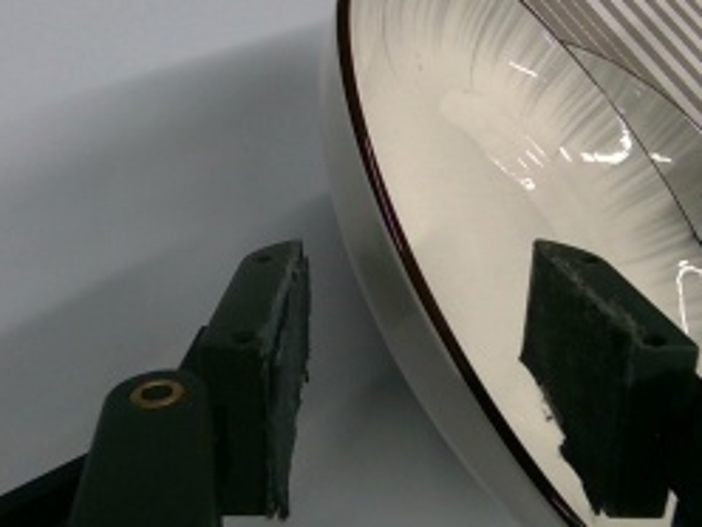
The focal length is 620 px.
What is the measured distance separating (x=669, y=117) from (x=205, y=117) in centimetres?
18.4

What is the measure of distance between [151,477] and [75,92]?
0.531 ft

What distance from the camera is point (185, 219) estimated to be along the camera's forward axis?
185 millimetres

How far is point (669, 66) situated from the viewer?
0.348 m

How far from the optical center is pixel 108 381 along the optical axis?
0.515 ft

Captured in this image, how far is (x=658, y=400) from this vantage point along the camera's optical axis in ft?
0.240

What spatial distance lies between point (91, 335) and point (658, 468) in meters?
0.135

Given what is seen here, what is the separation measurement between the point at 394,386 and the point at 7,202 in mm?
121

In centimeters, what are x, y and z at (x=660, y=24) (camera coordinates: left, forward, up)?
(-19.0, 36.8, 14.7)

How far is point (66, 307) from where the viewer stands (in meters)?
0.160

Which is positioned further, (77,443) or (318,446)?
(318,446)

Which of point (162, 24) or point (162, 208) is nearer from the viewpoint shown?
point (162, 208)

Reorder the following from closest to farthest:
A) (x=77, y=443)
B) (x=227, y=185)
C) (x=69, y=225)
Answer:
(x=77, y=443) → (x=69, y=225) → (x=227, y=185)

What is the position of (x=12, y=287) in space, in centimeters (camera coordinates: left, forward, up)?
(8.5, 15.7, -0.6)

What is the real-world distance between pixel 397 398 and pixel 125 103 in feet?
0.408

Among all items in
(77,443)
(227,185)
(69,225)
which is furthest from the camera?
(227,185)

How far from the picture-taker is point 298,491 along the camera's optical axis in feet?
0.540

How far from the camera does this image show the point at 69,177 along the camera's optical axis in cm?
17.5

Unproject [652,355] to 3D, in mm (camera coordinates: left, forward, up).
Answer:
(-36, 72, -11)

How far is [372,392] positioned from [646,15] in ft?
1.028

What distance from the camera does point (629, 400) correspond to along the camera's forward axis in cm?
7.3

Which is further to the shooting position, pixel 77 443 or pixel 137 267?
pixel 137 267

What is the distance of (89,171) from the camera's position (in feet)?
0.585
